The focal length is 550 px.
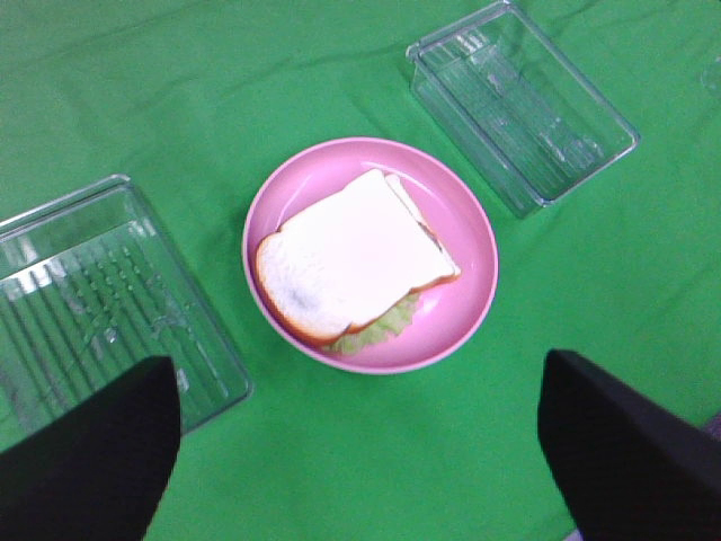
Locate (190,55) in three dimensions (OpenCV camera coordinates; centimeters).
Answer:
(-15.9, -18.1, 53.2)

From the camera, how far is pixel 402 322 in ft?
1.461

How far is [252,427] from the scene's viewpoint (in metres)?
0.416

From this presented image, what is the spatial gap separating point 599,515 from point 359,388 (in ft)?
1.152

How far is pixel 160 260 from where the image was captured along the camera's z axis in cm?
44.8

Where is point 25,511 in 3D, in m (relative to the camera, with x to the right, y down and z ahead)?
(-0.040, 0.032, 0.067)

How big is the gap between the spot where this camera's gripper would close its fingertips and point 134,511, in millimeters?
47

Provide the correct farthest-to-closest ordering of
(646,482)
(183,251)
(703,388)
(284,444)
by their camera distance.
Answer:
(703,388)
(183,251)
(284,444)
(646,482)

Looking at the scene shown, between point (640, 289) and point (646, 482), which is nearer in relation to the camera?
point (646, 482)

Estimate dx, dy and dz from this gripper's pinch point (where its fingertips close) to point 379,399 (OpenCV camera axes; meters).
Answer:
(0.016, 0.089, 0.318)

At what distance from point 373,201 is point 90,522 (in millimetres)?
372

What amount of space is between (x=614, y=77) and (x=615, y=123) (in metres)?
0.114

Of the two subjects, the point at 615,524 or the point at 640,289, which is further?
the point at 640,289

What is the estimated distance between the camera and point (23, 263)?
432mm

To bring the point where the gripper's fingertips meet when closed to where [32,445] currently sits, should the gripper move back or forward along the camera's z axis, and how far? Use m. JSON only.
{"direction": "back", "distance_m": 0.038}

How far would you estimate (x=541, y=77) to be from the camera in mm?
591

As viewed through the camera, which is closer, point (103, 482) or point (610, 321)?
point (103, 482)

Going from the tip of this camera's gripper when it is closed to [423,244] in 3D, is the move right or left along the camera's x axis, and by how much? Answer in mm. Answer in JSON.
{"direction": "right", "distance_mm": 51}

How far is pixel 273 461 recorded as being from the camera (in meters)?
0.410

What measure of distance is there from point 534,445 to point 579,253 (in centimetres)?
18.3

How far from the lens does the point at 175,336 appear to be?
42.9 centimetres

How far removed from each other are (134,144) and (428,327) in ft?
0.978

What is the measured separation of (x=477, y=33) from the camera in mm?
586

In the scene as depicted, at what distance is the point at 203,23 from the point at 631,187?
455mm

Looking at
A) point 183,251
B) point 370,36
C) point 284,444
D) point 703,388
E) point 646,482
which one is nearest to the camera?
point 646,482

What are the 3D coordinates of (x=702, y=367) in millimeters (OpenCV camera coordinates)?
(307, 109, 501)

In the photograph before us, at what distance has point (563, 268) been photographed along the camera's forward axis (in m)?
0.513
